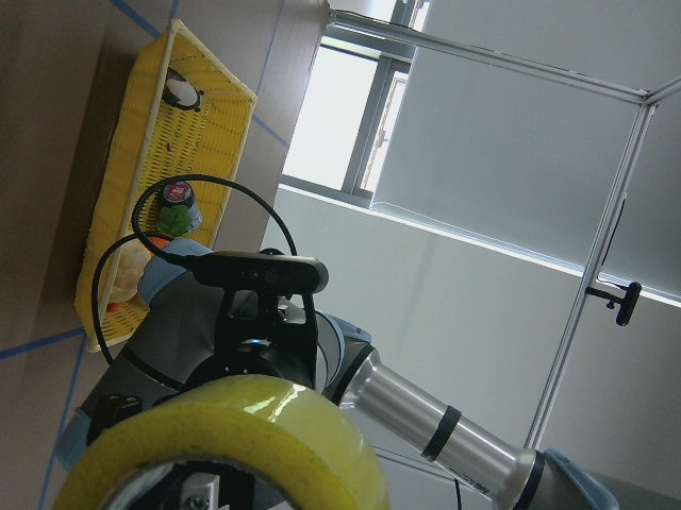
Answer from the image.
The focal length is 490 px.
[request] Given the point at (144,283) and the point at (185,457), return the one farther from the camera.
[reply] point at (144,283)
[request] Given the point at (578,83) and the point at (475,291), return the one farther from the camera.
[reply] point at (475,291)
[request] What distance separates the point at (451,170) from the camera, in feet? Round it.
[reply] 8
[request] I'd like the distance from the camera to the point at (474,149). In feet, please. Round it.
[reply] 8
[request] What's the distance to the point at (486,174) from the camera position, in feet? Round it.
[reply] 8
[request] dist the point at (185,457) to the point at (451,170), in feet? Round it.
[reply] 8
